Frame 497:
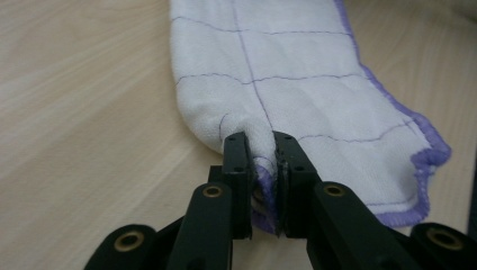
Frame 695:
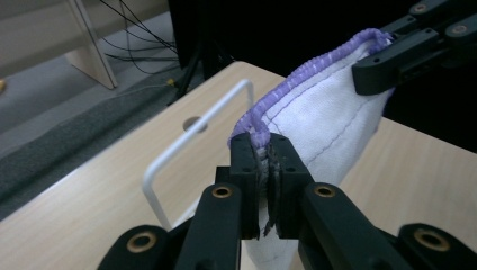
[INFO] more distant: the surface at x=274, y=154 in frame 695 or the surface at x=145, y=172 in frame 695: The surface at x=145, y=172 in frame 695
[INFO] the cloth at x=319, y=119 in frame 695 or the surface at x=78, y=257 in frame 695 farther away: The surface at x=78, y=257 in frame 695
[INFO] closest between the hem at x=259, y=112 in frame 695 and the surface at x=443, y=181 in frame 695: The hem at x=259, y=112 in frame 695
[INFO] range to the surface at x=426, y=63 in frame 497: 20.0 centimeters
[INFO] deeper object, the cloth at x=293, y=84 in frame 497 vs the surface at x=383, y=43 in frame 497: The surface at x=383, y=43 in frame 497
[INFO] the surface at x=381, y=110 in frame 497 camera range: 14.8 centimeters
